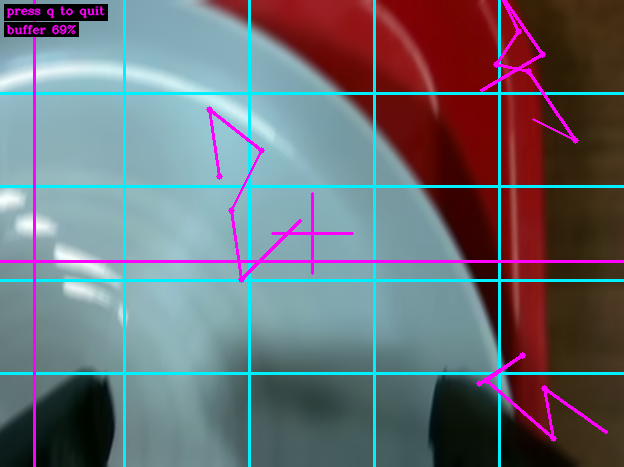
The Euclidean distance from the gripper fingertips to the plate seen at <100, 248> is 0.051 meters.
